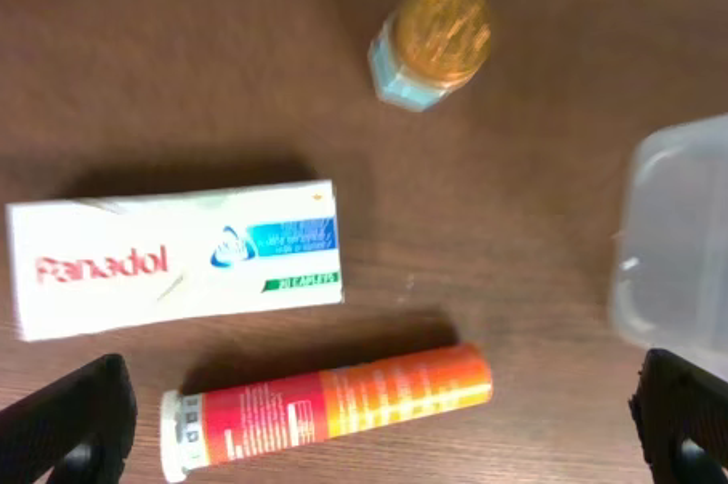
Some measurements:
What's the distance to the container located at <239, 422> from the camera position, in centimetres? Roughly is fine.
Roughly 21 centimetres.
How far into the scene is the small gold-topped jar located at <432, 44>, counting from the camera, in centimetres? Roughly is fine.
Roughly 20 centimetres.
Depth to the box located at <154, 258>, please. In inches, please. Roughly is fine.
Roughly 8 inches.
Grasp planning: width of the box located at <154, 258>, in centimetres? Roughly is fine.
Roughly 5 centimetres.
